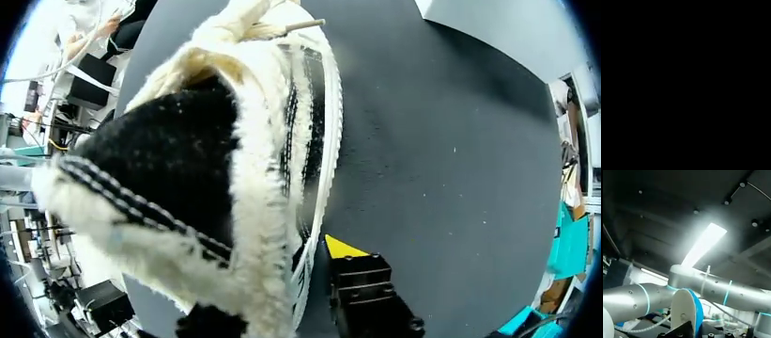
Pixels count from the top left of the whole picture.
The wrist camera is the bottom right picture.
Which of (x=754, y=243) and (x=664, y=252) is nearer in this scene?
(x=754, y=243)

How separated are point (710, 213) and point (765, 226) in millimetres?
1053

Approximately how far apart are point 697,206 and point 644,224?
1.566 metres

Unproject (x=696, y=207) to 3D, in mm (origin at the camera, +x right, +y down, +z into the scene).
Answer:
(158, -881, 2242)

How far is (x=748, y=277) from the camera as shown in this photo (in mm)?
3570

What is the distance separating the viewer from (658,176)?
1.844 metres

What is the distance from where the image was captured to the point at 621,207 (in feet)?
8.927

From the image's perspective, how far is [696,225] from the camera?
261.6cm

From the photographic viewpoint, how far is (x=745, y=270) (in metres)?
3.306

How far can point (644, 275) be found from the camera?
16.600ft

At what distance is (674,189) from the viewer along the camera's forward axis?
2.020 meters

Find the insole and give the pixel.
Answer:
(696, 327)

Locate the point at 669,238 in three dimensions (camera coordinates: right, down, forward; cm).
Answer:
(-45.9, -42.3, 329.0)

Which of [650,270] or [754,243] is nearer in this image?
[754,243]

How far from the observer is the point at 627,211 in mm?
2794

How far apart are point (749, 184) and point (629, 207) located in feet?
8.468

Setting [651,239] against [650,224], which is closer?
[650,224]

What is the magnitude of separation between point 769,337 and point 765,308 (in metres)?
0.108
